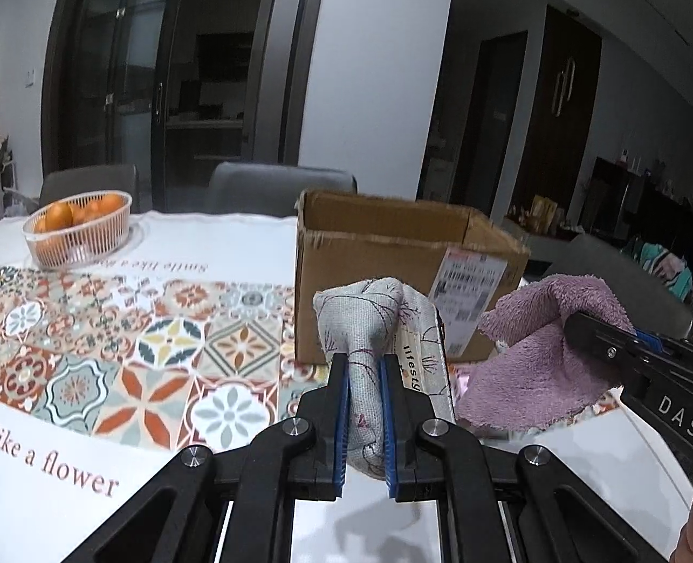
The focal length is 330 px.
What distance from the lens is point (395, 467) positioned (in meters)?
0.069

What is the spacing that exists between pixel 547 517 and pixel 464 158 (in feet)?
12.346

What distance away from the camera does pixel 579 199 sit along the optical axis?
2392mm

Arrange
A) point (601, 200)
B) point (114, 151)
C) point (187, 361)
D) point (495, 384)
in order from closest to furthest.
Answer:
point (495, 384), point (187, 361), point (114, 151), point (601, 200)

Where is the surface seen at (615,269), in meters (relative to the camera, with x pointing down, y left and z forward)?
(-0.021, -0.498, 0.468)

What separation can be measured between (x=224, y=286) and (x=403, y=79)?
51.60 inches

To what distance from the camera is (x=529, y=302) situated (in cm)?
17.5

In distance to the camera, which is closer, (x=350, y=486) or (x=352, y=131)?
(x=350, y=486)

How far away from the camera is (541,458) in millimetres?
61

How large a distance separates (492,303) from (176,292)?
0.416 m

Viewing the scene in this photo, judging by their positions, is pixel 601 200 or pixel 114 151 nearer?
pixel 114 151

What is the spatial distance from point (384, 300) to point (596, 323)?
0.110 m

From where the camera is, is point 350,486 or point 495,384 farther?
point 350,486

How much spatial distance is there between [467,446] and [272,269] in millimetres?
484

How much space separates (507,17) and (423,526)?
3.639 m

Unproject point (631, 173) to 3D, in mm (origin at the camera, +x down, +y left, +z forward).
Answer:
(-1046, -2733, 2185)

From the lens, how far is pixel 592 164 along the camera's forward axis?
225.8 centimetres

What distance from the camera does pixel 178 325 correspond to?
0.374m

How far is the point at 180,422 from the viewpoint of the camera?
25.7 centimetres

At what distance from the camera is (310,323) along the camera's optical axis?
0.317 m

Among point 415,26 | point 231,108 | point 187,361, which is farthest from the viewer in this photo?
point 231,108

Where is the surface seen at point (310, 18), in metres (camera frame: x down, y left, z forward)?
(-1.159, 0.175, 1.119)

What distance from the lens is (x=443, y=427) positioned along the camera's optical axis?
0.251ft
